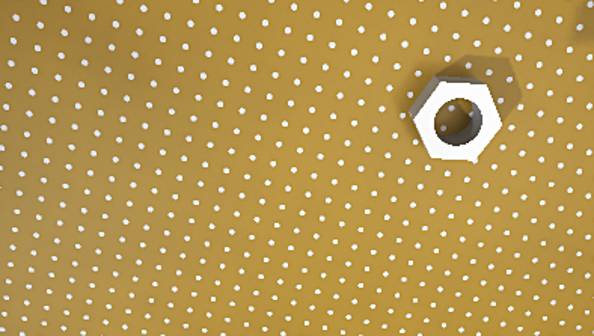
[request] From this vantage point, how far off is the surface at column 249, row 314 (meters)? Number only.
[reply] 0.273
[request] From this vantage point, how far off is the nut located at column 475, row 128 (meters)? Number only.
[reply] 0.224
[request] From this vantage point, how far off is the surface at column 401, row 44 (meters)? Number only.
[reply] 0.226
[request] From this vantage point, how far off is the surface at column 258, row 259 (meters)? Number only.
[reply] 0.263
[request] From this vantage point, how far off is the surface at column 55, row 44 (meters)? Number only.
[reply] 0.236
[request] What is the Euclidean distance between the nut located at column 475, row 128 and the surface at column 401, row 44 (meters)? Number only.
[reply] 0.048
